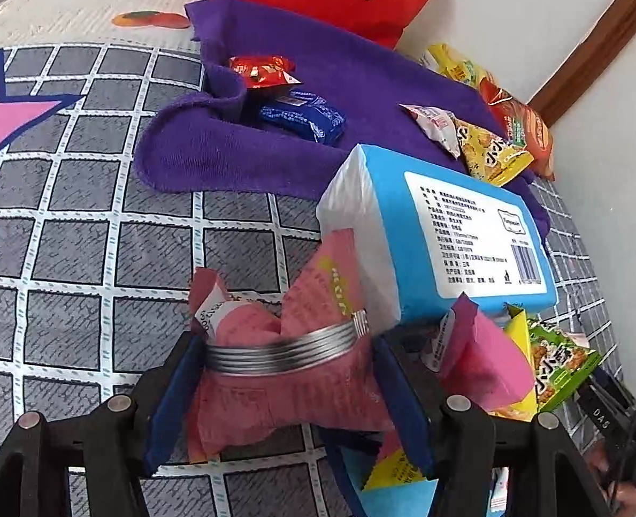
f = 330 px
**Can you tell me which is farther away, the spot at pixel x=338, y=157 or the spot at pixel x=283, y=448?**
spot at pixel x=338, y=157

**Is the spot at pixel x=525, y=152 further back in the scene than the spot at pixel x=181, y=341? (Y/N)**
Y

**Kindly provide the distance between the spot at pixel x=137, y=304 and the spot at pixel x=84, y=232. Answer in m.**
0.046

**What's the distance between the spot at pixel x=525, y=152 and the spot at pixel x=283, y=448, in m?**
0.313

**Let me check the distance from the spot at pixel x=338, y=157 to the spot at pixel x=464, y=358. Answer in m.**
0.118

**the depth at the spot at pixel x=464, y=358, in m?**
0.113

